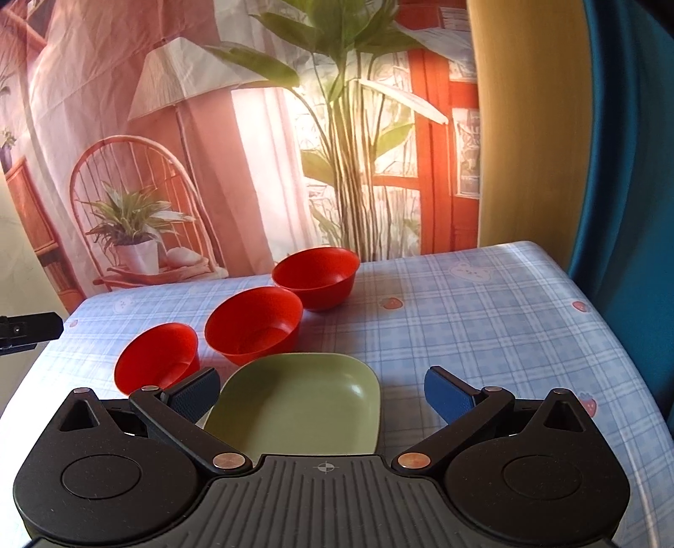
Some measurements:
1. In this image, which is closer: the spot at x=232, y=40 or the spot at x=150, y=416?
The spot at x=150, y=416.
2. So how far away from us is the spot at x=430, y=168 in this picture in cm?
47.2cm.
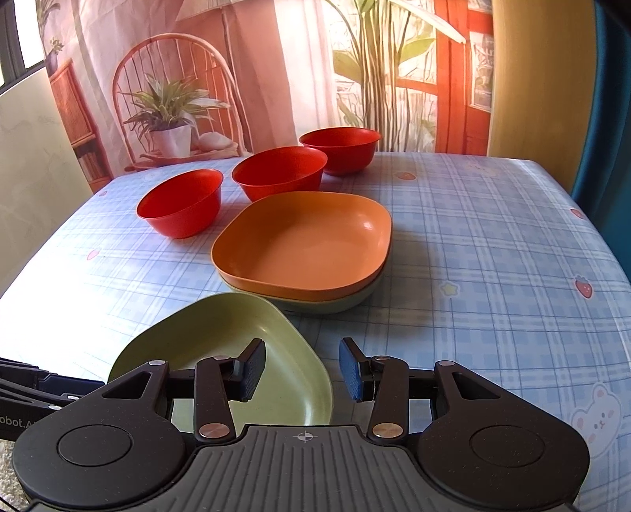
3. In this image, which is closer: the spot at x=504, y=135 or the spot at x=218, y=78?
The spot at x=504, y=135.
4. So how far away from us is the spot at x=515, y=308 in this picture in cm?
20.8cm.
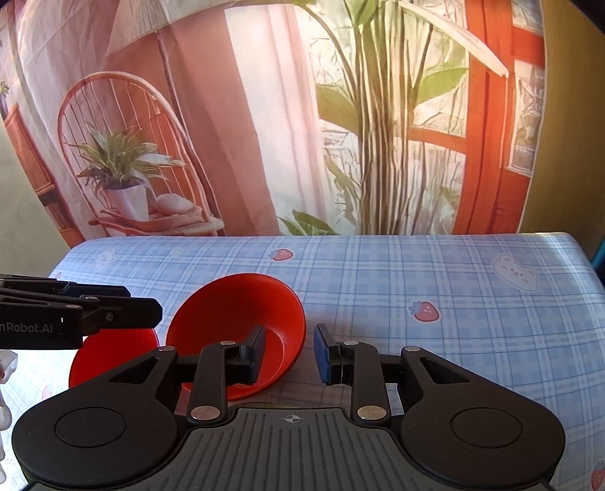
5. In this image, which is closer: the spot at x=354, y=134 or the spot at x=355, y=337?
The spot at x=355, y=337.
6. So how far away from us is the spot at x=436, y=311 in this picture in cm?
25.5cm.
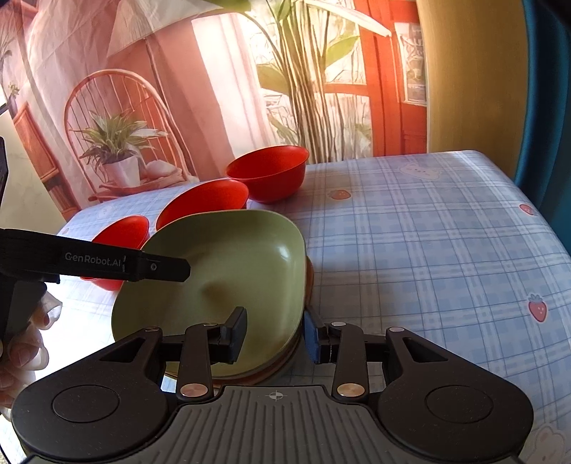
7. In this image, which is closer: the spot at x=477, y=87 or the spot at x=110, y=102?
The spot at x=477, y=87.
8. So how far away from us is the spot at x=474, y=108 in this picture in cm?
38.8cm.
